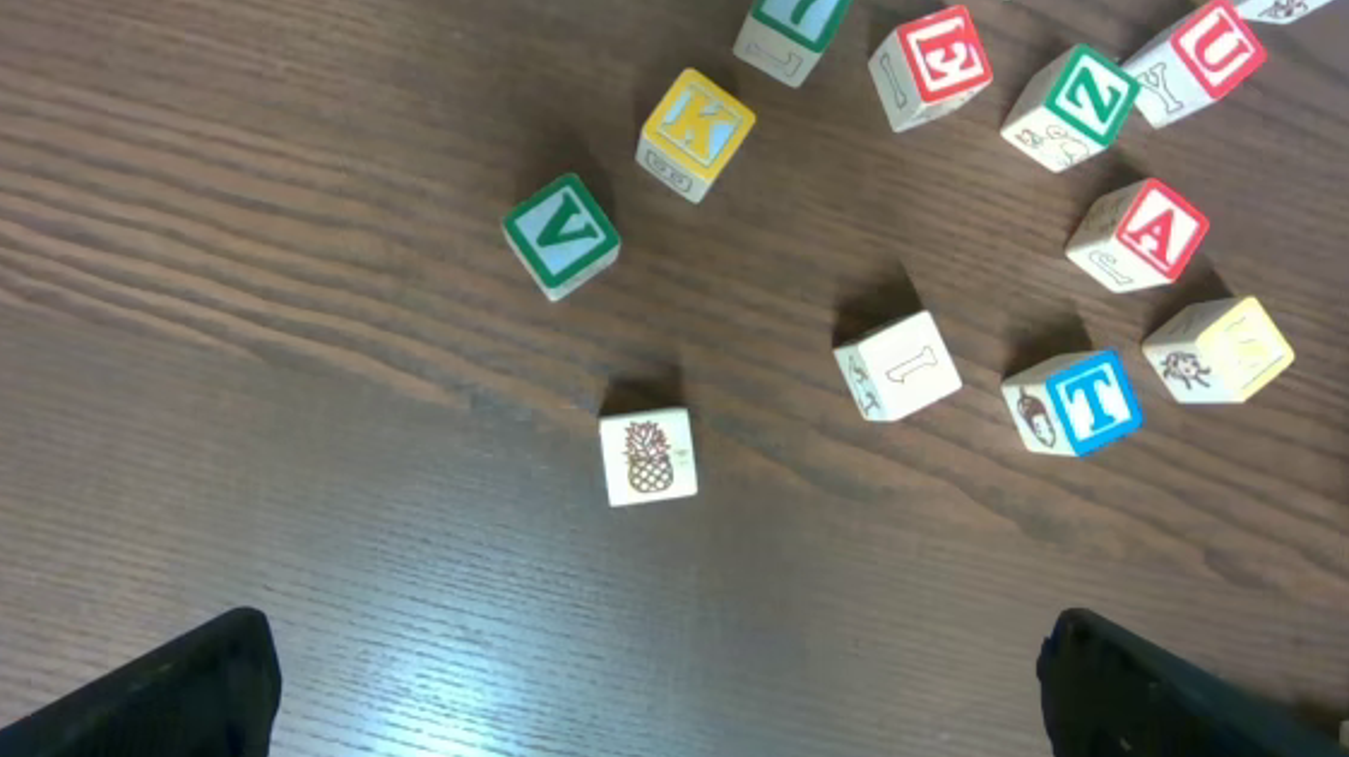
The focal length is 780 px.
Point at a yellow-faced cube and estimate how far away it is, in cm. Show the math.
Position in the image: (698, 128)
Edges: (660, 179), (723, 92)
Size in the image = sqrt((723 - 660)**2 + (179 - 92)**2) = 107 px
True size ~ 3.8 cm
Distance from the camera = focal length * true size / size in the image = 780 * 3.8 / 107 = 27.7 cm
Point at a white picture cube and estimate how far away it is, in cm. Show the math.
Position in the image: (895, 364)
Edges: (880, 330), (916, 408)
Size in the image = sqrt((916 - 880)**2 + (408 - 330)**2) = 86 px
True size ~ 3.0 cm
Distance from the camera = focal length * true size / size in the image = 780 * 3.0 / 86 = 27.2 cm
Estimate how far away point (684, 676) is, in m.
0.293
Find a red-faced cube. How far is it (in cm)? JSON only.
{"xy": [931, 70], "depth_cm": 27.9}
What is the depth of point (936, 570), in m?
0.304
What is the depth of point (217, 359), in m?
0.280
